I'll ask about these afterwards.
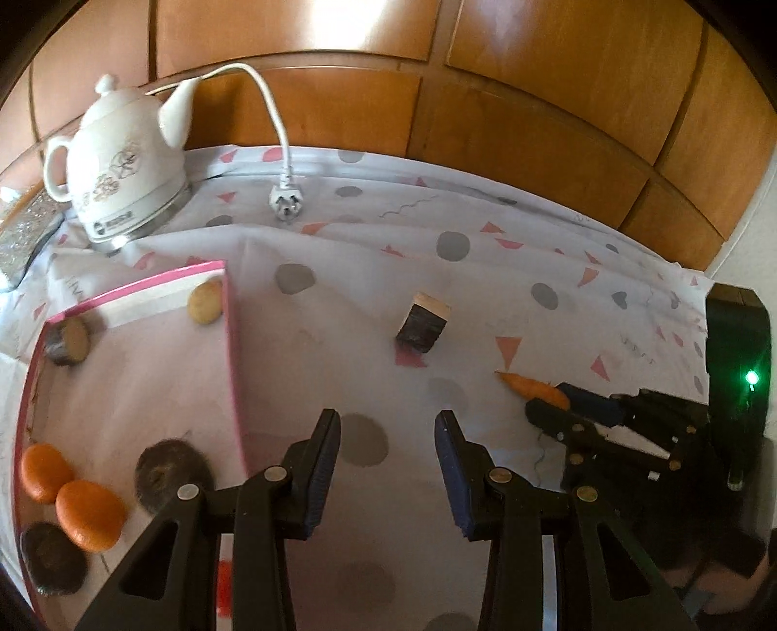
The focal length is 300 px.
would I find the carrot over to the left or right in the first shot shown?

Right.

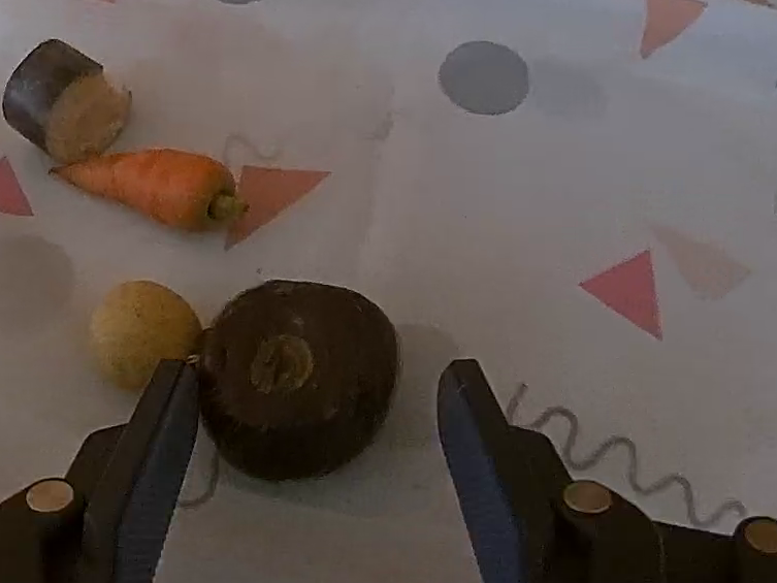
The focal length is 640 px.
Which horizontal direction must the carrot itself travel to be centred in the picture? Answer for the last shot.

Right.

